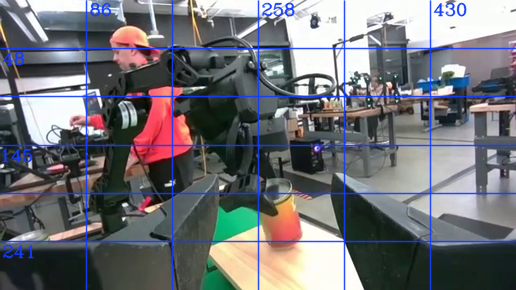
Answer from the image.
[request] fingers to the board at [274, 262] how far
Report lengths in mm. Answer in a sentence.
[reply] Measured from the fingertips, the board at [274, 262] is 350 millimetres away.
